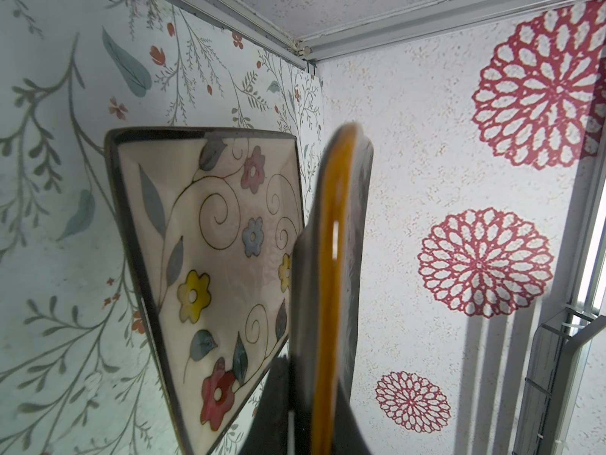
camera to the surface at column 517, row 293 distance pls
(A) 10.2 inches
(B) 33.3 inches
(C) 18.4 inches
(C)
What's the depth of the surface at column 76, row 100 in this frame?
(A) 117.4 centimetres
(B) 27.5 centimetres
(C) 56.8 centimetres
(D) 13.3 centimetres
(D)
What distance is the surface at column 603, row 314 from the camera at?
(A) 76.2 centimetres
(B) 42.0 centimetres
(B)
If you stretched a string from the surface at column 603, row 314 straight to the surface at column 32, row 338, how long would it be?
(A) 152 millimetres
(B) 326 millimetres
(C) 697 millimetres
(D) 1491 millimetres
(C)
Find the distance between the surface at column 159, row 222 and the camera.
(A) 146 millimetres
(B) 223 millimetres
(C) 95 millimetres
(A)
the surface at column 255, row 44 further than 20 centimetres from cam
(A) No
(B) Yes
(B)
